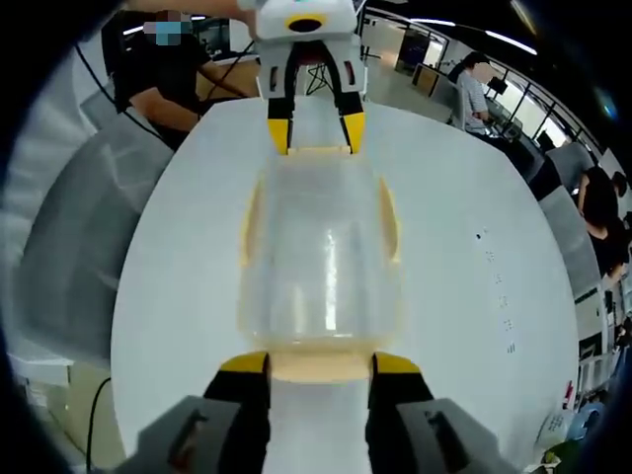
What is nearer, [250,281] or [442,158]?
[250,281]

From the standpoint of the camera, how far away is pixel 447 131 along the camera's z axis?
498 mm

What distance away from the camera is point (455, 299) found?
23.1 centimetres

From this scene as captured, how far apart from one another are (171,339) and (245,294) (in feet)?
0.357

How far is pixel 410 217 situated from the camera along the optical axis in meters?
0.287

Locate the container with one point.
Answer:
(321, 257)

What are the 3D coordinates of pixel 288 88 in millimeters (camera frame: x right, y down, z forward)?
(-27, -154, 150)

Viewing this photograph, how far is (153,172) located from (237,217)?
0.265 metres

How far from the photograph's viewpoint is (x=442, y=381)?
179 millimetres

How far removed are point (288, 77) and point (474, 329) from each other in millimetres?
372

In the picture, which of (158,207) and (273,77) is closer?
(273,77)

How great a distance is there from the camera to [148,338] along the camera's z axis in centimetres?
17.3

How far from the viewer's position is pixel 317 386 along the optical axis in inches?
6.94

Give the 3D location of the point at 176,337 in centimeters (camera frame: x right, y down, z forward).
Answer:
(-15.9, 9.7, 18.1)

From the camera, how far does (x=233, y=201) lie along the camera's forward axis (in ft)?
0.898

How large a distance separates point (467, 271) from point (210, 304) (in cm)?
35.0

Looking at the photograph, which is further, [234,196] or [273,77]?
[234,196]

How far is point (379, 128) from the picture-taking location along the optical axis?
415 mm
